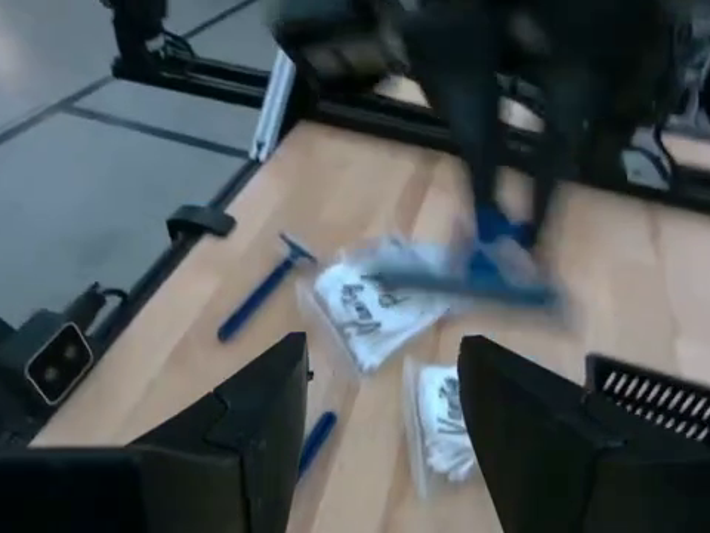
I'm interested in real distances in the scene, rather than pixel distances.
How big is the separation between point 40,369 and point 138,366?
0.066m

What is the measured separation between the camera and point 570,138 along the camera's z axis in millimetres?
137

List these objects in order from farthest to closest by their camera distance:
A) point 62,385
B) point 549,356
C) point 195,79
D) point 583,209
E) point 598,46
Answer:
point 195,79 → point 583,209 → point 549,356 → point 62,385 → point 598,46

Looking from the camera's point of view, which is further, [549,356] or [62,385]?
[549,356]

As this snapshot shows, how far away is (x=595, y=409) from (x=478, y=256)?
8.0 centimetres

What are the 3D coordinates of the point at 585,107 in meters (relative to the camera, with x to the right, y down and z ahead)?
(0.065, -0.045, 0.137)

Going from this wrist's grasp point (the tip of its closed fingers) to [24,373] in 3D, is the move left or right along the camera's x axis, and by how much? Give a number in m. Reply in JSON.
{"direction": "left", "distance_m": 0.202}

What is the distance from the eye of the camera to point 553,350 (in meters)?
0.387

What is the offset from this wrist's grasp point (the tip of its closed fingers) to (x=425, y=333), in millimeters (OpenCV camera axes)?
(49, 35, 275)

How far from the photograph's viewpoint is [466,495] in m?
0.296

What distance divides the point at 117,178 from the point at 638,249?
71.08 inches

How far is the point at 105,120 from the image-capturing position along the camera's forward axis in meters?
2.102

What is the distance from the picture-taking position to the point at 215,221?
17.68 inches

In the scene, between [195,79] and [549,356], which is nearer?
[549,356]

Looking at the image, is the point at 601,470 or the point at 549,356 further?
the point at 549,356

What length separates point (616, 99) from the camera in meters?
0.157

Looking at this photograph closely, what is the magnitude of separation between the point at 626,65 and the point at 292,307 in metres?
0.296

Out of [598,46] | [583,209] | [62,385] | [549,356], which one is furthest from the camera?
[583,209]

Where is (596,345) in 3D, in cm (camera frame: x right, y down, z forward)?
(19.6, 6.4, 39.4)

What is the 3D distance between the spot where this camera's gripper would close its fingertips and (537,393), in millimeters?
41

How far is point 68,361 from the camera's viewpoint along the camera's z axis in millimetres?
305

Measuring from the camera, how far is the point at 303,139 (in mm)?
581

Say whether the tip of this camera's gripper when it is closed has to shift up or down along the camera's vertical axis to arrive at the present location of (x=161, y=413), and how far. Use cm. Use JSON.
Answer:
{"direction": "down", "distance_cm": 7.9}

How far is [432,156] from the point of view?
580mm

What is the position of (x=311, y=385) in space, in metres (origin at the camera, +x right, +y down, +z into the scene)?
(-0.031, 0.085, 0.341)

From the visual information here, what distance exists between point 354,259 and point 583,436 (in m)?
0.377

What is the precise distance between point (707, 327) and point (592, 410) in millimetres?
442
